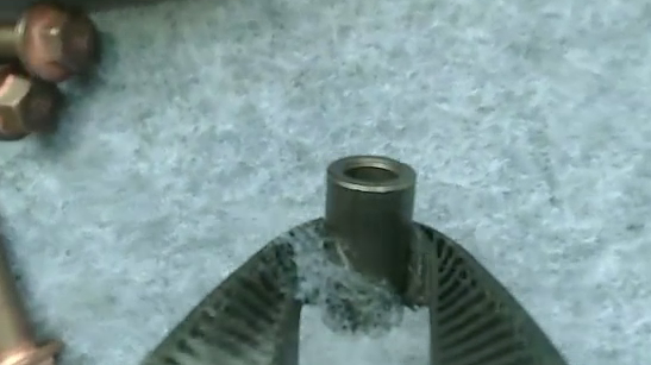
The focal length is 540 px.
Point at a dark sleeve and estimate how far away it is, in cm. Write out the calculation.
Pixel: (369, 206)
Edge pixels: (364, 273), (372, 156)
Apparent span = sqrt((372 - 364)**2 + (273 - 156)**2) = 117 px
Real span ~ 2.4 cm
Depth = focal length * real span / apparent span = 540 * 2.4 / 117 = 11.1 cm
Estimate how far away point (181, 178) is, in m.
0.149
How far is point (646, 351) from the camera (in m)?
0.145
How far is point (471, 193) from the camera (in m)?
0.144
